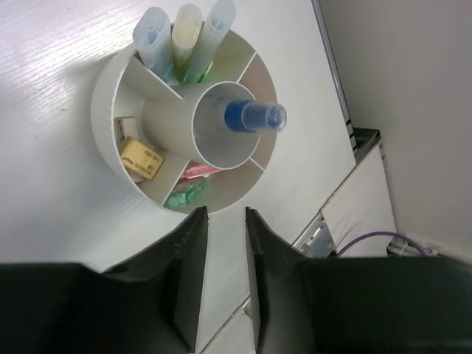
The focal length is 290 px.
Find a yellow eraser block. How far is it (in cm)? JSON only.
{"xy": [140, 158], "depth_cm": 23.0}
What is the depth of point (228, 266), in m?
0.39
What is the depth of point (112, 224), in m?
0.28
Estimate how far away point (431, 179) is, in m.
0.55
